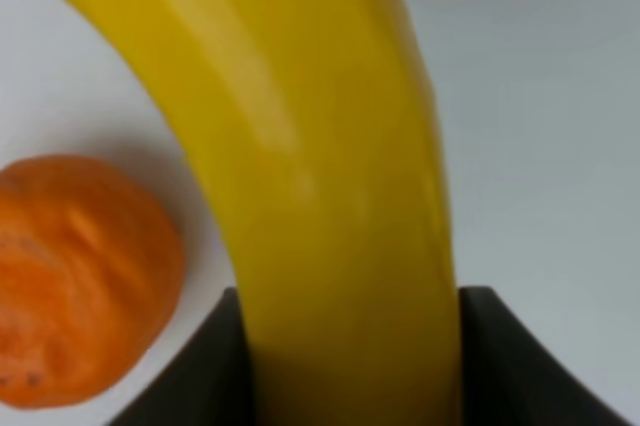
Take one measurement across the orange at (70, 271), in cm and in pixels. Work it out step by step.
True size ≈ 7.1 cm
Opposite edges: (70, 156), (70, 403)
Size in pixels = 403 - 156 = 247 px
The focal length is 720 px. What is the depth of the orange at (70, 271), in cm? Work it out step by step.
Depth = focal length · true size / size in pixels = 720 · 7.1 / 247 = 20.7 cm
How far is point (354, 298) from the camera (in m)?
0.087
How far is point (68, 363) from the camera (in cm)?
20.2
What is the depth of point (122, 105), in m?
0.241
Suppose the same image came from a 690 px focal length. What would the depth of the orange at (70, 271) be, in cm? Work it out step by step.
Depth = focal length · true size / size in pixels = 690 · 7.1 / 247 = 19.8 cm
